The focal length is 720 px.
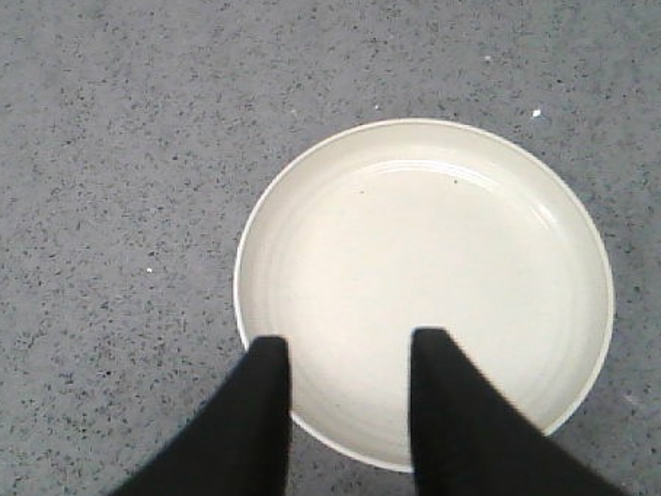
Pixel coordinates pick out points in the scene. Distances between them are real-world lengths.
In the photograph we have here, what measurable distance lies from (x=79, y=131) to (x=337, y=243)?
0.18 meters

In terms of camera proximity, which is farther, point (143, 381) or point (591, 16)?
point (591, 16)

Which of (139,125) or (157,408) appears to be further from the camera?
(139,125)

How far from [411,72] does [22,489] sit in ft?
1.05

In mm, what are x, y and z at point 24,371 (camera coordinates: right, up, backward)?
(-160, -64, -390)

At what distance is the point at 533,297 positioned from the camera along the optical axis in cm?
38.4

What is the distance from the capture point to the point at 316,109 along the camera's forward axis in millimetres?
451

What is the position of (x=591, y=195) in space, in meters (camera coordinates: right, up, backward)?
(0.153, 0.031, -0.420)

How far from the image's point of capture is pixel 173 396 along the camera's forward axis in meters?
0.38

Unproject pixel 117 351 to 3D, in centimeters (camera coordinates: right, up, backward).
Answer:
(-11.3, -5.4, -39.2)

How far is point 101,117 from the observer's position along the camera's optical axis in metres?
0.46

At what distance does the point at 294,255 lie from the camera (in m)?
0.40

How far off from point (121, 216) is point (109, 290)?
0.05 metres

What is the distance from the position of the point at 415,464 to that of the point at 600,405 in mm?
285

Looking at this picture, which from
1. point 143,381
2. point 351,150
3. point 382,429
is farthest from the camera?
point 351,150

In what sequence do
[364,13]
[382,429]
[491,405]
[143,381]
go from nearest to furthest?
[491,405] → [382,429] → [143,381] → [364,13]

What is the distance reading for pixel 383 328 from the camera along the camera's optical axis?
1.253 feet

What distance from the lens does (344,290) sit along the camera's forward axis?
15.40 inches

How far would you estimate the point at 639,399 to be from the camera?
0.37m

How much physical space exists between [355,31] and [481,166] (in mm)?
139

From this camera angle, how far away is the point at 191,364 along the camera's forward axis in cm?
38.7

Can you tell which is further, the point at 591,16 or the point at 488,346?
the point at 591,16

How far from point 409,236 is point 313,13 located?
18.4 centimetres
